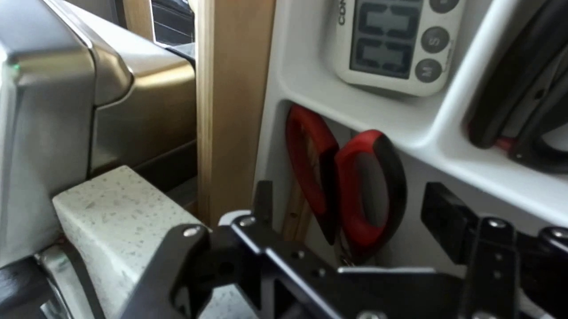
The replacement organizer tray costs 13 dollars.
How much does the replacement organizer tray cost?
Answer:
13 dollars
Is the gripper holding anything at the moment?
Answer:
No, the gripper doesn't appear to be holding anything.
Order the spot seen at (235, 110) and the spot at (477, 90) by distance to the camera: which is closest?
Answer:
That would be the spot at (477, 90).
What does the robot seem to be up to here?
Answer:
It seems to be reaching into a white organizer that holds kitchen tools, though the exact task isn't clear.
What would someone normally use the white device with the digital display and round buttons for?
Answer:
Timing things, such as cooking
